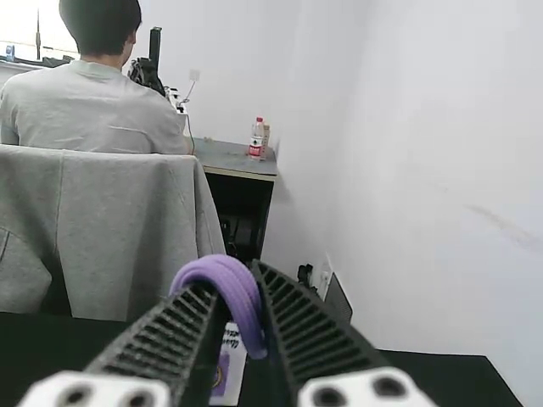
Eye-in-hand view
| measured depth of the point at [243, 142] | 2.0 metres |
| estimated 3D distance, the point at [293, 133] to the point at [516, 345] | 1.4 metres |
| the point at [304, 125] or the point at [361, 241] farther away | the point at [304, 125] |
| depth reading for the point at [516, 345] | 0.6 metres |
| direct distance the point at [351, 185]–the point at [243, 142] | 0.7 metres |
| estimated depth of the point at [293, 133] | 1.8 metres |
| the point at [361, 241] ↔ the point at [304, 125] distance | 0.7 metres |
